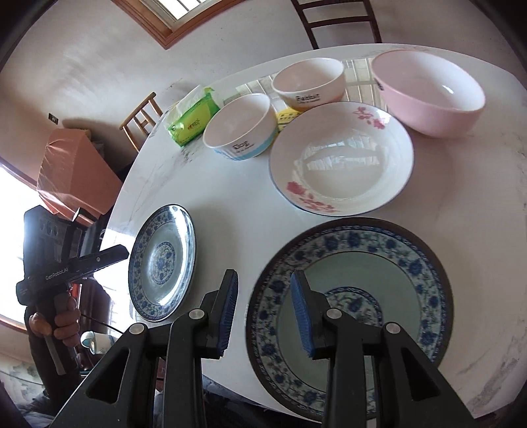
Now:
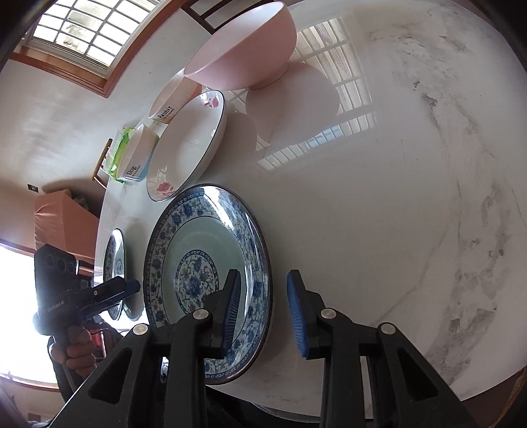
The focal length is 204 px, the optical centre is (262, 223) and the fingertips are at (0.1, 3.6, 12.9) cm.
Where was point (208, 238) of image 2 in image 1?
[378, 281]
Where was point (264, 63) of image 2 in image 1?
[456, 131]
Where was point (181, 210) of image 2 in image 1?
[343, 237]
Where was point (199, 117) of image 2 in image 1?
[346, 124]
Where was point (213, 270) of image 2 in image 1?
[378, 315]
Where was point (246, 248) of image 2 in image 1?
[425, 302]
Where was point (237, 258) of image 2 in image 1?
[414, 310]
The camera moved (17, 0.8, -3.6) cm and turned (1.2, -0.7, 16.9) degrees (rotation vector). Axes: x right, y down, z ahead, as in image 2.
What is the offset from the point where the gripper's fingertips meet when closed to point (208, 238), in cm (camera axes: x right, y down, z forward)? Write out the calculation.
Same point in image 1: (378, 281)
Lens distortion: too large to triangulate
Depth by eye: about 19.2 cm
Right of the camera: about -5.3 cm
Down from the camera: about 1.5 cm
From the fingertips = (right, down, depth) - fingertips = (-5.3, 1.5, 19.2) - (0.1, 3.6, 12.9) = (-5.4, -2.1, 6.3) cm
Between the fingers? no
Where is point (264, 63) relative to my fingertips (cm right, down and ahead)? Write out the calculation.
Same point in image 1: (456, 131)
Lens distortion: too large to triangulate
Depth by eye: about 15.4 cm
Right of the camera: about 0.2 cm
Down from the camera: about -15.9 cm
From the fingertips = (right, down, depth) - fingertips = (0.2, -15.9, 15.4) - (0.1, 3.6, 12.9) = (0.1, -19.5, 2.5) cm
Between the fingers? no
